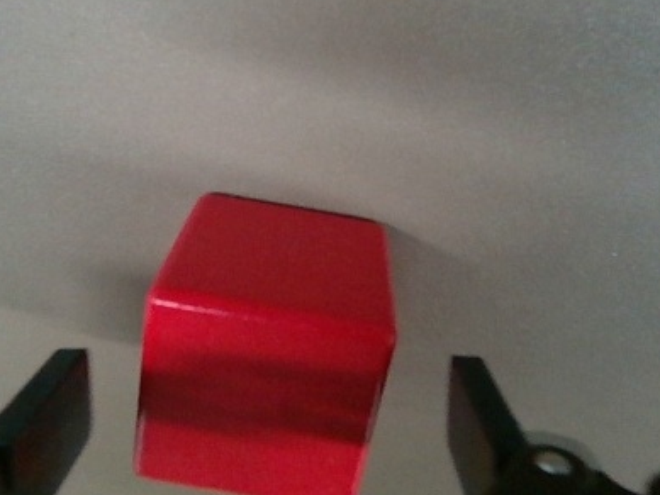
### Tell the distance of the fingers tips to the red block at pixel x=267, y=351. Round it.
Around 4 centimetres, I'd say.

